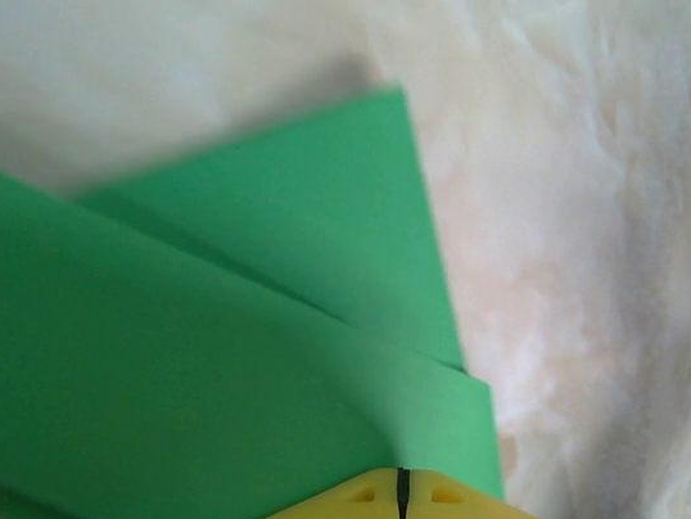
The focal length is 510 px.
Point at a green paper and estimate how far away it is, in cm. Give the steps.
Position in the image: (308, 206)
Edges: (268, 285), (349, 103)
Apparent size = √((349 - 268)² + (285 - 103)²) = 199 px
Actual size ≈ 3.0 cm
Depth = focal length · actual size / apparent size = 510 · 3.0 / 199 = 7.7 cm
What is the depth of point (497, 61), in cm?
10.2
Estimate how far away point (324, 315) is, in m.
0.08
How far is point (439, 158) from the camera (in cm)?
9.4
